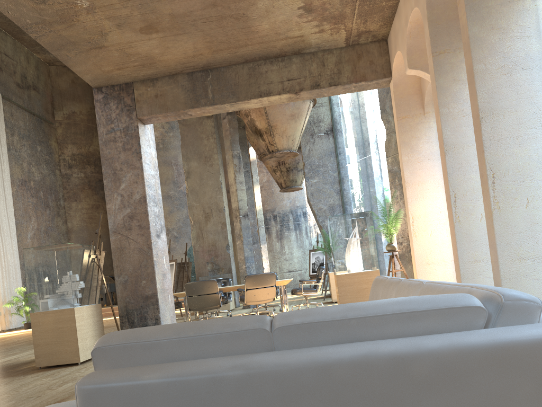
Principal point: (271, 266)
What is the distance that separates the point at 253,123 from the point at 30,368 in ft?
24.0

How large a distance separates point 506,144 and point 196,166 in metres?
11.2

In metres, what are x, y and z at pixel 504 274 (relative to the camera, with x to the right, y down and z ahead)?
(1.76, 0.06, 3.51)

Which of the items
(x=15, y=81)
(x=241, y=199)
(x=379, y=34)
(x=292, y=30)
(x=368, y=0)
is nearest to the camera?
(x=368, y=0)

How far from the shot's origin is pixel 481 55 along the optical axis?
354 cm

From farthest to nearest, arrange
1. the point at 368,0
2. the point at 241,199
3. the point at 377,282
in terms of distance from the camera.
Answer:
the point at 241,199 > the point at 368,0 > the point at 377,282

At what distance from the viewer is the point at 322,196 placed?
42.3ft

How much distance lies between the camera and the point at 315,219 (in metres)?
13.6

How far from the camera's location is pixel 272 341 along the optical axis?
128 cm

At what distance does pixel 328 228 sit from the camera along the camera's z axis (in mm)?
12613

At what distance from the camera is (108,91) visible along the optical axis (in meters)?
6.78

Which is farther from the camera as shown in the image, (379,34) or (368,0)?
(379,34)

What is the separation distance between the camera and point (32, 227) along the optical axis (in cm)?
1843

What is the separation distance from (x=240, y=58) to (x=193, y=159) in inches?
298

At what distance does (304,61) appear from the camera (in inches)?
256

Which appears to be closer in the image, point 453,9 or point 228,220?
point 453,9

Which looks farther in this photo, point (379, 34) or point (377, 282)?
point (379, 34)

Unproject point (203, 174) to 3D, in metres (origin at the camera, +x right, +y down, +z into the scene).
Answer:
(-1.99, -2.71, 13.73)

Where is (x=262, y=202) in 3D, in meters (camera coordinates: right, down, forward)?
(-0.38, -2.76, 20.14)

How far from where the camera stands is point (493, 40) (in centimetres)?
353

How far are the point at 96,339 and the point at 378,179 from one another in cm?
2270

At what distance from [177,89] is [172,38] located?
1.02 m

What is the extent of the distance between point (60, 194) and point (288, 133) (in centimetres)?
1407
